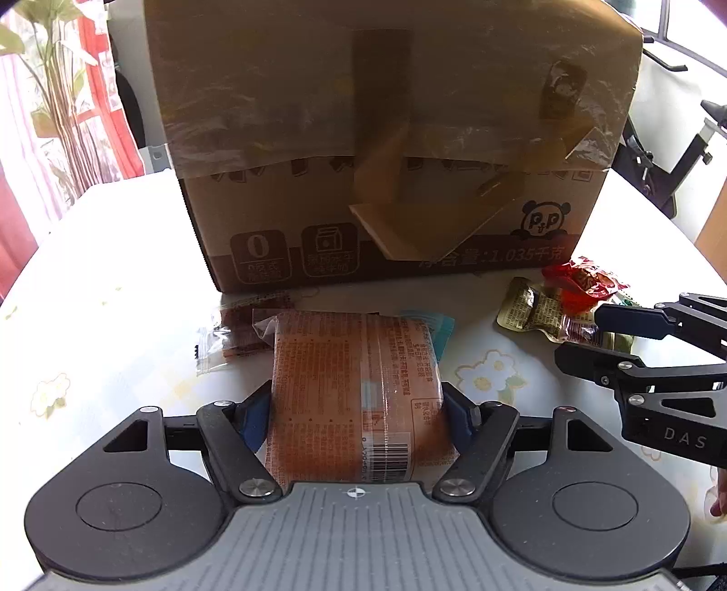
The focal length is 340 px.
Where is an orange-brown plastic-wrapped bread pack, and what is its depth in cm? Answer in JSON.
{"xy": [359, 387], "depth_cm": 13.2}
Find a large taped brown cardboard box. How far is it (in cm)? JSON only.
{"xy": [391, 150], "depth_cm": 16.0}
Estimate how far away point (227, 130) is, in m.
0.146
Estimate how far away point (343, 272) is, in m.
0.230
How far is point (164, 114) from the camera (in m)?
0.132
